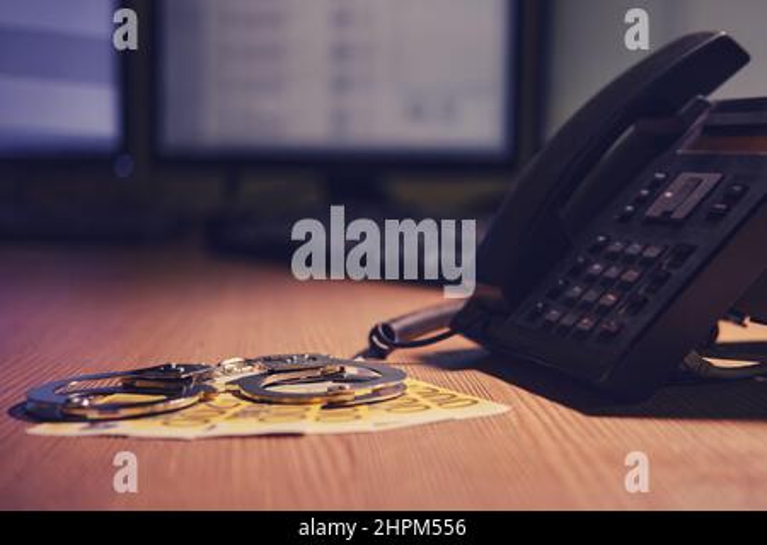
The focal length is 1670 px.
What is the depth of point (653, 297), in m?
0.82
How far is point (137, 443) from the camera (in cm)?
73.3
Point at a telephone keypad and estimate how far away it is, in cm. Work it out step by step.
Position in the image: (631, 259)
Edges: (553, 334), (720, 174)
Size in the image = sqrt((720 - 553)**2 + (334 - 174)**2) = 231 px
Actual size ~ 12.0 cm
Distance from the camera = focal length * actual size / size in the image = 1670 * 12.0 / 231 = 86.8 cm
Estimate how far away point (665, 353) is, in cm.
80.8
